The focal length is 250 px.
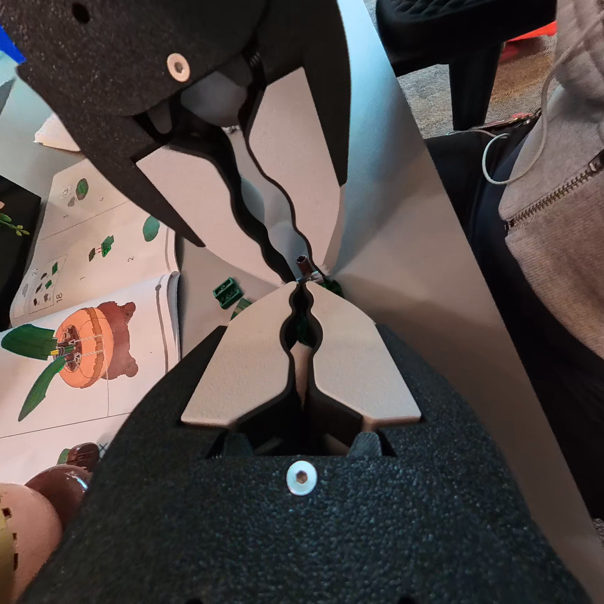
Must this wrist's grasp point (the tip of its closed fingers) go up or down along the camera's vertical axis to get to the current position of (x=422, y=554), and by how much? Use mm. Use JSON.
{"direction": "down", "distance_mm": 49}

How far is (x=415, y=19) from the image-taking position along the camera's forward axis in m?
0.25

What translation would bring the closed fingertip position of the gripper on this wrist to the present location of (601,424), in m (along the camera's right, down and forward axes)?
(0.225, 0.101, 0.047)

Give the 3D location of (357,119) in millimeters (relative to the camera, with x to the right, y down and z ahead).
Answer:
(41, -134, 187)

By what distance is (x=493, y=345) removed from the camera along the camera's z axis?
118 mm

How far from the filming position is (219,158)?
0.10 meters

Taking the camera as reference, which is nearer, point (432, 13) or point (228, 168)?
point (228, 168)

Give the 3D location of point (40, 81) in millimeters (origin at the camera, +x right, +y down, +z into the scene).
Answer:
(-78, -66, 76)

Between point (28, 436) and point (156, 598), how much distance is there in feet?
0.76

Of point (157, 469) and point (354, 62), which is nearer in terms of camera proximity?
point (157, 469)

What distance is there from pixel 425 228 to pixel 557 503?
0.430 feet

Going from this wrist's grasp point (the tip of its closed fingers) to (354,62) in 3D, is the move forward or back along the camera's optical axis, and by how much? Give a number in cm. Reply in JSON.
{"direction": "forward", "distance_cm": 6.2}

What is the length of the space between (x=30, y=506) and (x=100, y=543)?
12.1cm

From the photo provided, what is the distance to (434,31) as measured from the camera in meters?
0.25

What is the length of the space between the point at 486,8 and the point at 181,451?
40.9 centimetres

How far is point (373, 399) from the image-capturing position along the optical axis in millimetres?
68

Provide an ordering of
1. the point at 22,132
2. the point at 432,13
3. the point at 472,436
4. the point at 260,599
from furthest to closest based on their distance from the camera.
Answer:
1. the point at 22,132
2. the point at 432,13
3. the point at 472,436
4. the point at 260,599

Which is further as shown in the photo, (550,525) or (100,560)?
(550,525)

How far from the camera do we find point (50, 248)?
25.2 centimetres

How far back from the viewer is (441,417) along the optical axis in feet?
0.21

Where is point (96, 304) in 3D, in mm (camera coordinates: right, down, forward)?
(-154, 2, 190)

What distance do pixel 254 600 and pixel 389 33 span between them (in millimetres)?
413

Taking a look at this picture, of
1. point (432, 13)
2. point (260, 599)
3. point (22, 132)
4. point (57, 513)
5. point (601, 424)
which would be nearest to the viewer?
point (260, 599)

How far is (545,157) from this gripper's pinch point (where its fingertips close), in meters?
0.18

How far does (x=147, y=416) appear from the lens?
0.07m

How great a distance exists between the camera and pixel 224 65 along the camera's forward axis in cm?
7.7

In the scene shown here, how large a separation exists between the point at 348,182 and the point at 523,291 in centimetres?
15.4
